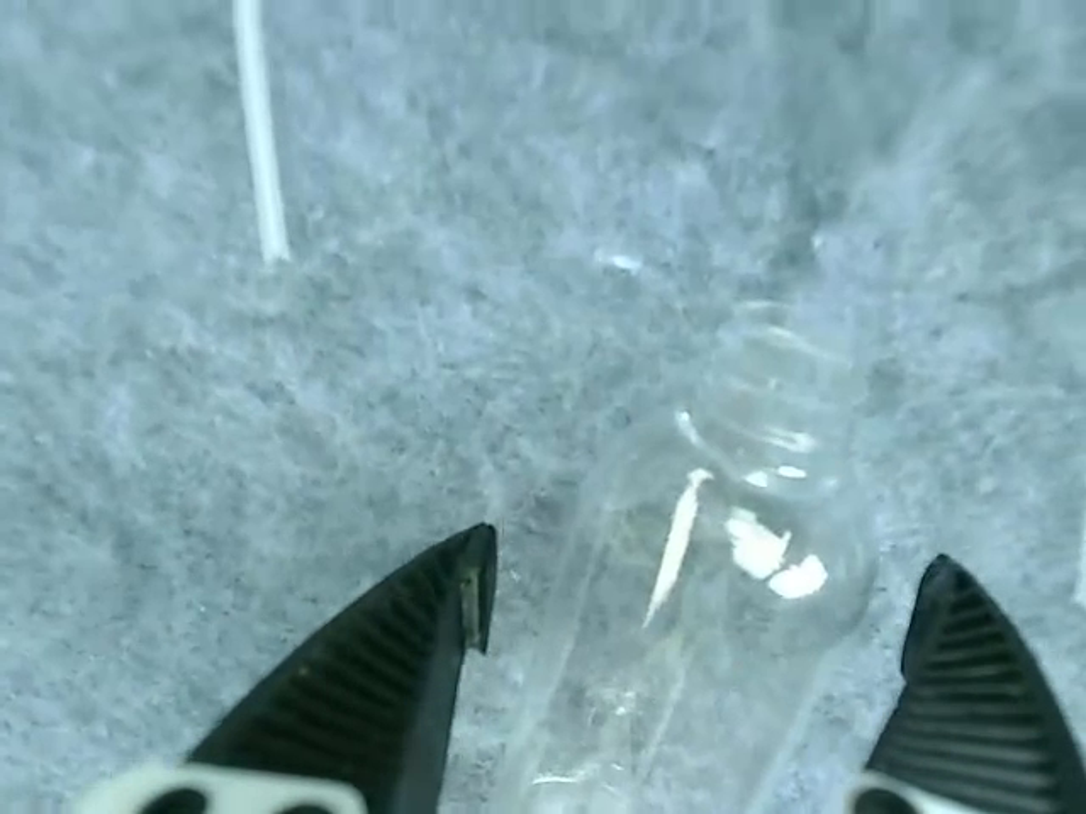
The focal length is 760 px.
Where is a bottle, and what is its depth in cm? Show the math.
Location: (718, 563)
Opposite edges: (570, 538), (856, 622)
Size in pixels = sqrt((856 - 570)^2 + (622 - 538)^2) = 298 px
Actual size ≈ 5.4 cm
Distance = focal length * actual size / size in pixels = 760 * 5.4 / 298 = 13.8 cm
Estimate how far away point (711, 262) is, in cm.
11.3
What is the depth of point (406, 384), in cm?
12.2
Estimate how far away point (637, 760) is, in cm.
15.3
